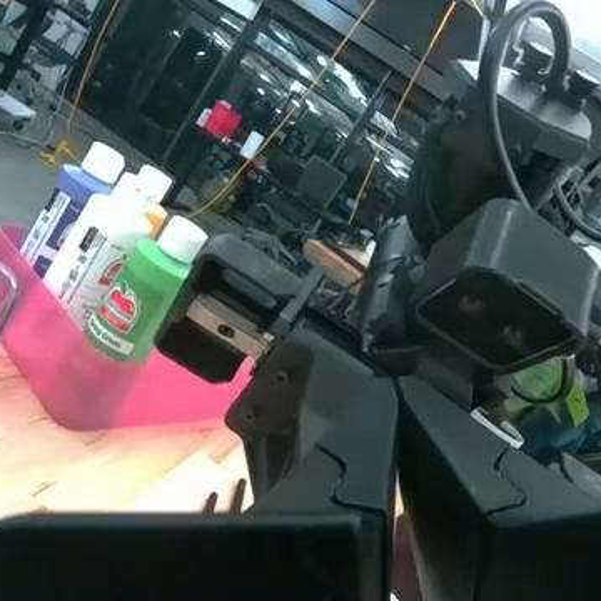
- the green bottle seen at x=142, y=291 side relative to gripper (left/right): left
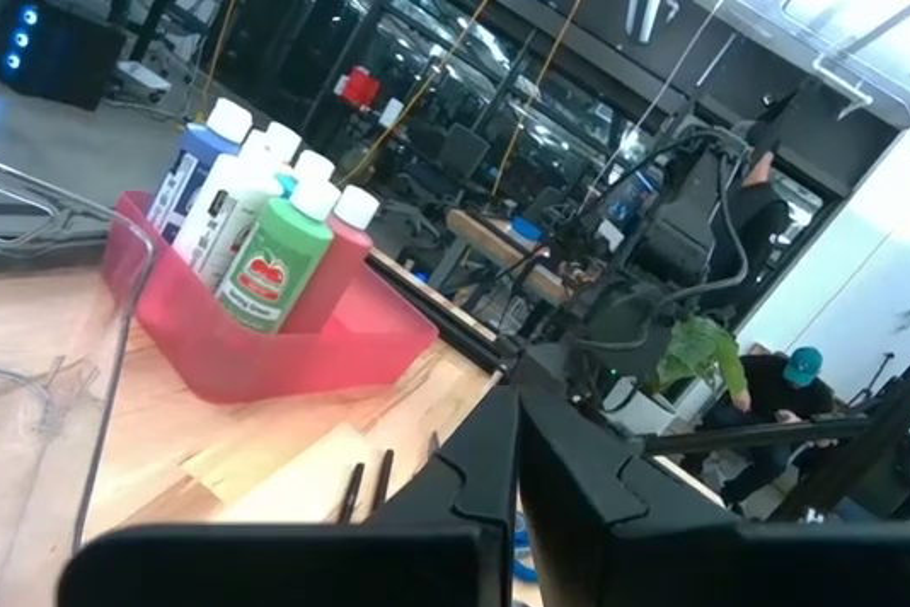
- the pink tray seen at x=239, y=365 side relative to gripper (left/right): left
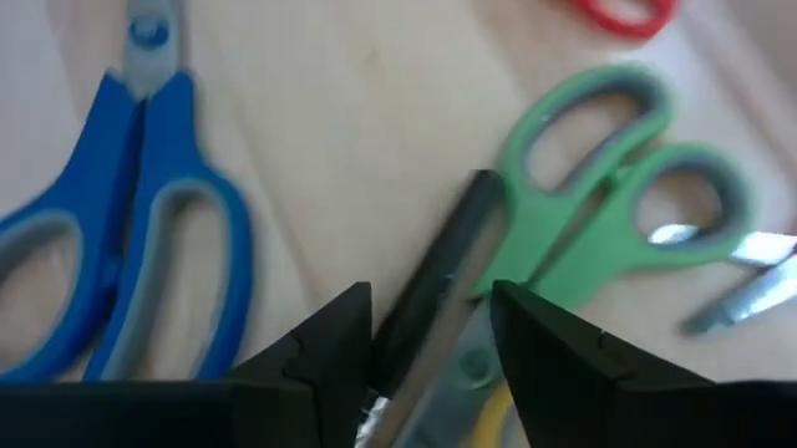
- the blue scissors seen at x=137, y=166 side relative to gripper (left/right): left
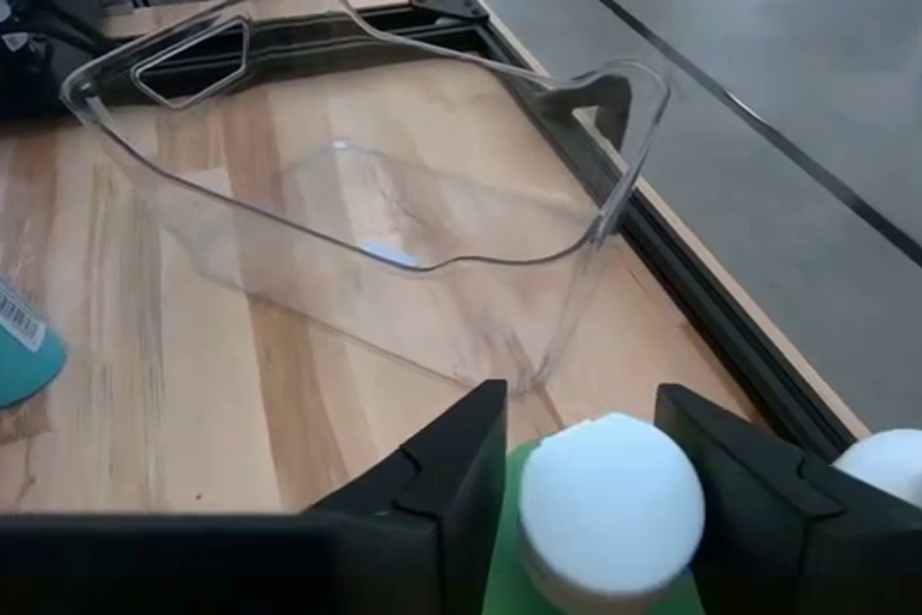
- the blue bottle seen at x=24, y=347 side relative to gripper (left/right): left
